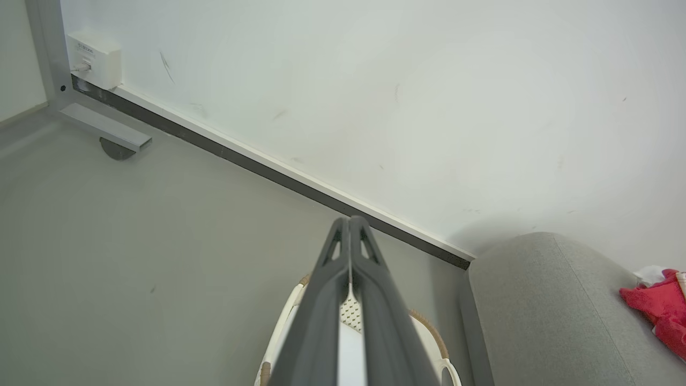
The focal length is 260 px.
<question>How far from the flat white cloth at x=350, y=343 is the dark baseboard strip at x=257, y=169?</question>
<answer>49.4 centimeters.</answer>
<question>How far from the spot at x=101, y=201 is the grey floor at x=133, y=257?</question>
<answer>14.2 centimeters.</answer>
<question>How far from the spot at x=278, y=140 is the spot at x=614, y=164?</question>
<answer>81.1 centimeters.</answer>
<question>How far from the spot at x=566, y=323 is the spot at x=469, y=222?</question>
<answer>35.4 centimeters.</answer>
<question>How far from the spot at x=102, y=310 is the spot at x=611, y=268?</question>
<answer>95.2 centimeters.</answer>
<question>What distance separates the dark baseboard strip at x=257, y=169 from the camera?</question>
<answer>72.0 centimeters.</answer>
